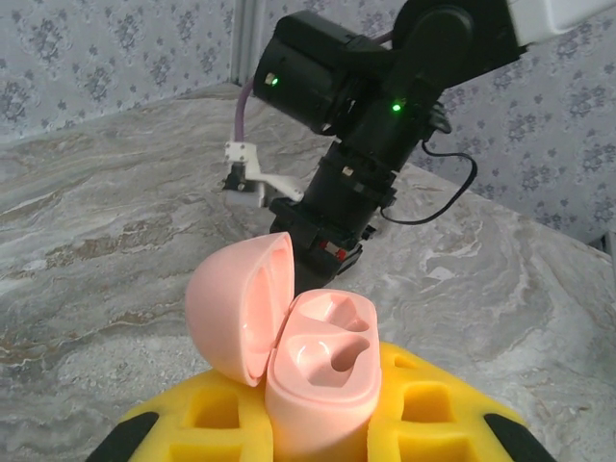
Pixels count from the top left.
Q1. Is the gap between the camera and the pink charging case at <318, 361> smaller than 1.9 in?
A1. no

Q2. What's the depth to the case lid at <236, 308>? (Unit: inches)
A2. 2.3 in

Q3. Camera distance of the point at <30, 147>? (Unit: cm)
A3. 45.2 cm

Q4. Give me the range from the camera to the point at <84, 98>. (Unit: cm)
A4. 53.6 cm

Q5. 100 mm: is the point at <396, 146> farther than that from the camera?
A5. yes

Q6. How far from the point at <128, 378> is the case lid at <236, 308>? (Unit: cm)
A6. 26.2 cm

